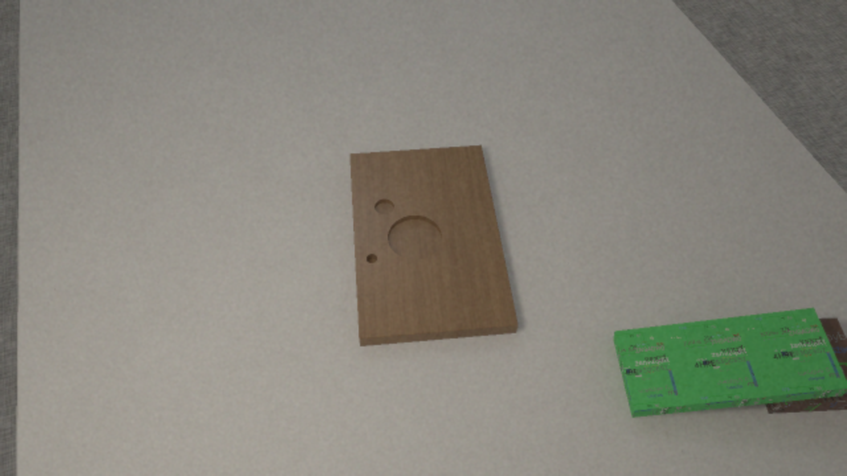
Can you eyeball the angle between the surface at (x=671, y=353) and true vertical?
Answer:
80 degrees
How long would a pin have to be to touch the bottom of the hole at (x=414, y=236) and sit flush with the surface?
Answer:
0.7 cm
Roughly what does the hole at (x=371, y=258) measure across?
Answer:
1.0 cm
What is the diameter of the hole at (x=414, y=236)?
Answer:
5.0 cm
